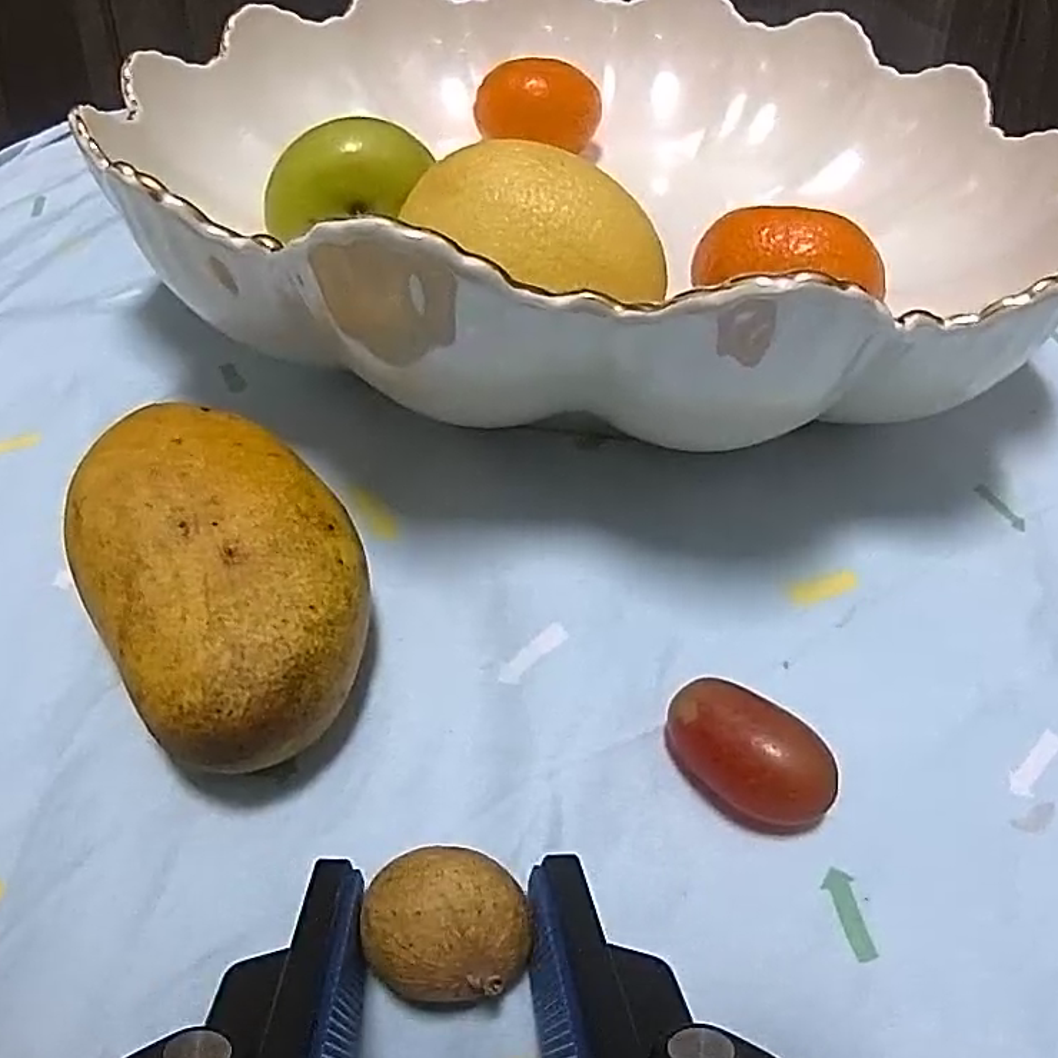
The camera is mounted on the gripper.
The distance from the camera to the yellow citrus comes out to 0.159m.
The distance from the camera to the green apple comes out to 0.192m.
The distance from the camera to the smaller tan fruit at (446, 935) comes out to 0.108m.
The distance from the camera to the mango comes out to 0.130m.
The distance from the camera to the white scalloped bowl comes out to 0.147m.
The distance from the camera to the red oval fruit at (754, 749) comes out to 0.128m.
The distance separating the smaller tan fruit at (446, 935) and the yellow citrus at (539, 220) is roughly 0.133m.
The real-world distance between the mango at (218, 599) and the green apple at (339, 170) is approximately 0.126m.
